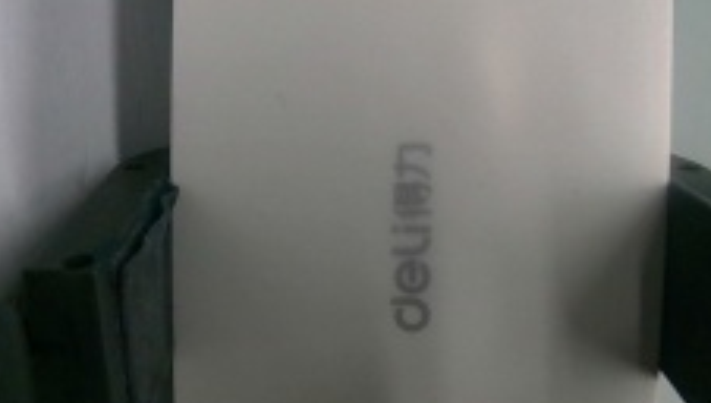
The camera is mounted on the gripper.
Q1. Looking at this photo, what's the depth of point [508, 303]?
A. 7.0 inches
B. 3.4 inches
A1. B

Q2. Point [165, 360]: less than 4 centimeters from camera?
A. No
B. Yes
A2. A

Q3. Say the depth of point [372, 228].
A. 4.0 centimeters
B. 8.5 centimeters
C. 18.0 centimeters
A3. B

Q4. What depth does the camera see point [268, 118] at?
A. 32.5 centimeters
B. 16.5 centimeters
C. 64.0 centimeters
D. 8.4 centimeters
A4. D

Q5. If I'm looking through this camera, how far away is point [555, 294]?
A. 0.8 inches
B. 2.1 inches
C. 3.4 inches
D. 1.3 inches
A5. C

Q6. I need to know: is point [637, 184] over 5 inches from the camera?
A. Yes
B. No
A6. B

